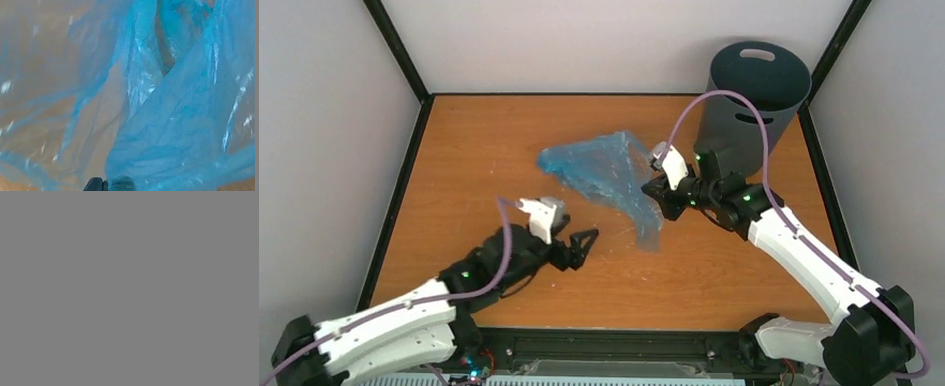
Prompt: How far from the camera would you say the bag at (x=190, y=68) is?
Response: approximately 31 centimeters

Prompt: Seen from the camera, which is farther off, pixel (x=17, y=12) or pixel (x=214, y=109)?
Response: pixel (x=17, y=12)

Prompt: How far are pixel (x=17, y=12) and the bag at (x=190, y=68) from each other?
Response: approximately 20 centimeters

Prompt: How distant is pixel (x=121, y=70) from pixel (x=15, y=72)?
Response: approximately 12 centimeters

Prompt: I'd like the distance from the camera to pixel (x=15, y=72).
Response: approximately 33 centimeters

Prompt: In this picture, how far from the camera is pixel (x=2, y=29)?
Response: approximately 35 centimeters

Prompt: how far away is pixel (x=119, y=17) from the camera in this shot
Response: approximately 33 centimeters

Prompt: depth of pixel (x=164, y=2)
Response: approximately 34 centimeters

